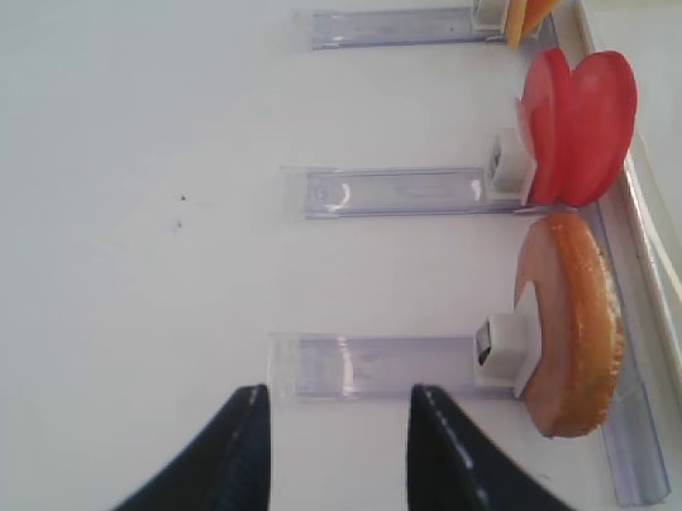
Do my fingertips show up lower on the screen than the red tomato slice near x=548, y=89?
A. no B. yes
B. yes
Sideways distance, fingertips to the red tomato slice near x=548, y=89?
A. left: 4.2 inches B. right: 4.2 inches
B. right: 4.2 inches
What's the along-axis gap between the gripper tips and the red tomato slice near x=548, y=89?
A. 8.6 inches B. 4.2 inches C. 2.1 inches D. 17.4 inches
A. 8.6 inches
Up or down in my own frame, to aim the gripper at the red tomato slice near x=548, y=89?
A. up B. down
A. up
